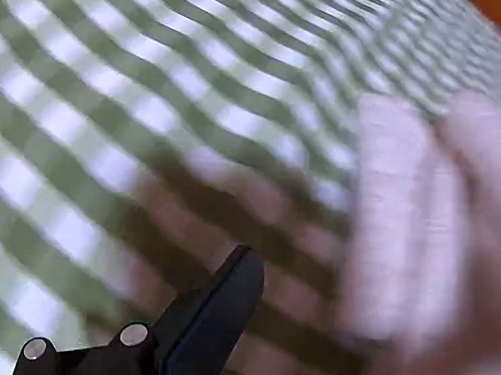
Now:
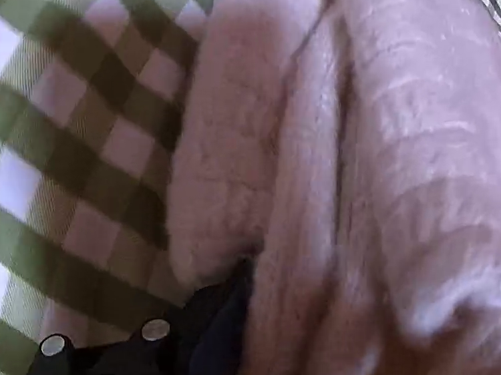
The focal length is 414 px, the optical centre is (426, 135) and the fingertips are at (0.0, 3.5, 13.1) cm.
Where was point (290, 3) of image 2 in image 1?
[414, 142]
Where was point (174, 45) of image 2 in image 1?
[339, 175]
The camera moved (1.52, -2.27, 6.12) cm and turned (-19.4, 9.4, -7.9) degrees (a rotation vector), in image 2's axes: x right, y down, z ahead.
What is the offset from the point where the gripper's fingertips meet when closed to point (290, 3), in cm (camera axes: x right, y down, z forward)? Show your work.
Match in image 1: (414, 142)
Lens distortion: too large to triangulate
Estimated depth ≈ 15.6 cm
Right of the camera ≈ -5.5 cm
Down from the camera ≈ -5.4 cm
From the fingertips = (right, down, depth) - fingertips = (-5.5, -5.4, 15.6) - (0.0, 3.5, 13.1) = (-5.5, -8.9, 2.5) cm
Would the fingertips close on that exact spot? no
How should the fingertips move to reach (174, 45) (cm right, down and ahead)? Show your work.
Match in image 1: (339, 175)
Lens distortion: too large to triangulate
Estimated depth ≈ 12.4 cm
Right of the camera ≈ -8.9 cm
Down from the camera ≈ -3.2 cm
From the fingertips = (right, down, depth) - fingertips = (-8.9, -3.2, 12.4) - (0.0, 3.5, 13.1) = (-8.9, -6.7, -0.7) cm
Would the fingertips close on that exact spot? no
